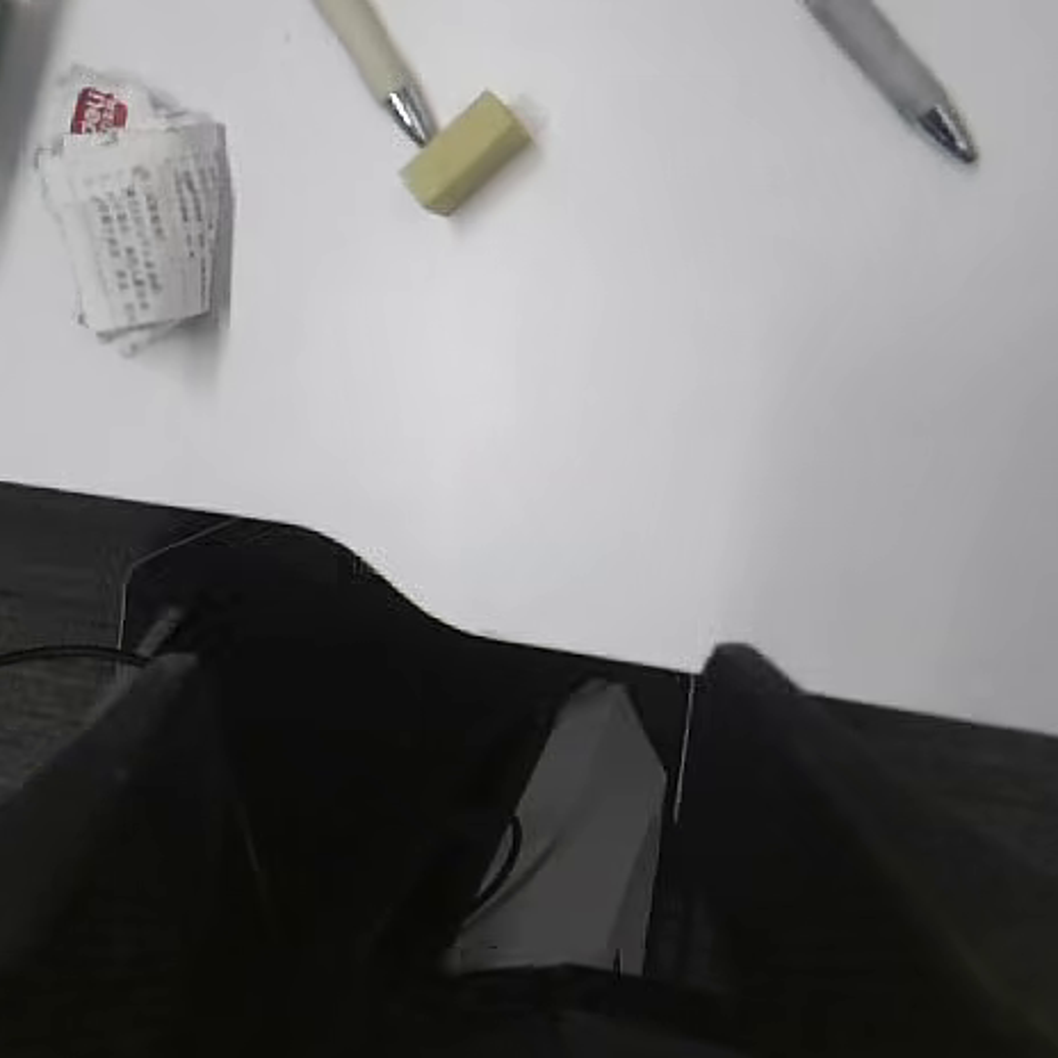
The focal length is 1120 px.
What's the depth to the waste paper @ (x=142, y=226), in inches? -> 11.7
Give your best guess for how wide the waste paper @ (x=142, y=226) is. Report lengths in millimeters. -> 50
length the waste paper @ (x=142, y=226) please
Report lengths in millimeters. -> 78
